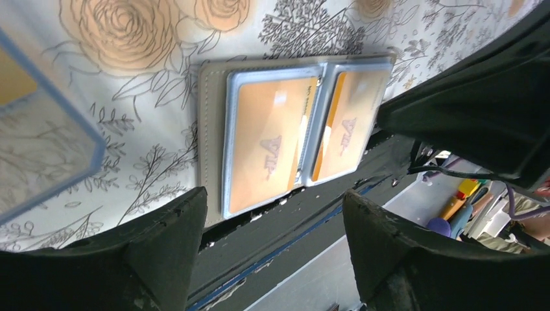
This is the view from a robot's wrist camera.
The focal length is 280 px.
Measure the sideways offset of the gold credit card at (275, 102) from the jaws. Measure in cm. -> right: 0.2
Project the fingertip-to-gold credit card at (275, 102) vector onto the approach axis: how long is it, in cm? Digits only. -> 4.0
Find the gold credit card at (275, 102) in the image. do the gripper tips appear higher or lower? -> lower
